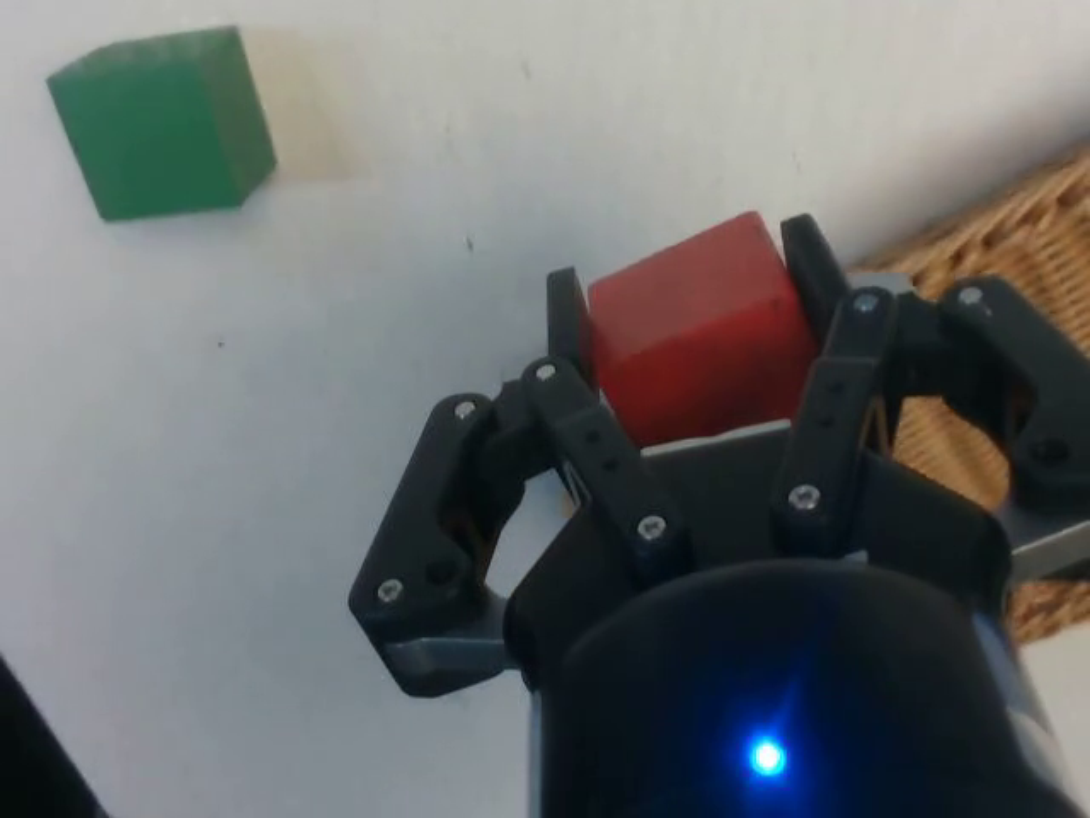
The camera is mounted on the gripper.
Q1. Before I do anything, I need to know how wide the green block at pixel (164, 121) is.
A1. 6.5 cm

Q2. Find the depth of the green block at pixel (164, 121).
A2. 33.1 cm

